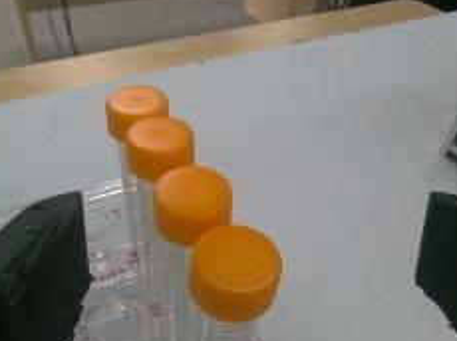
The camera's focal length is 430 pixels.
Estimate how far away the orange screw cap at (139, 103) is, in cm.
14.8
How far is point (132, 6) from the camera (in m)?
2.312
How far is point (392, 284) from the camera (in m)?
0.241
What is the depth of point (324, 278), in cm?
24.3
